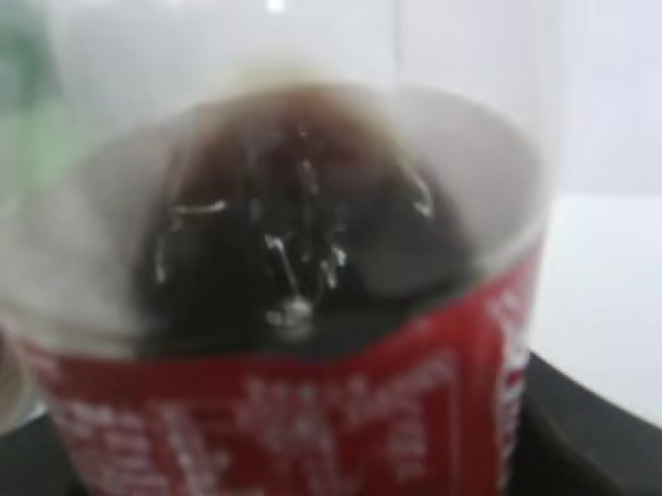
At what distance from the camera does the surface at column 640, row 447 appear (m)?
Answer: Around 0.062 m
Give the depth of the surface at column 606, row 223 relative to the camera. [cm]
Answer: Around 31.4 cm
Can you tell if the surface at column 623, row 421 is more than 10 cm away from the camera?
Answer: No
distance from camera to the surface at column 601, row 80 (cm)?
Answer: Around 29.2 cm
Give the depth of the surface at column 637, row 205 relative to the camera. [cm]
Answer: Around 32.4 cm
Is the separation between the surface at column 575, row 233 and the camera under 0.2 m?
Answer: No
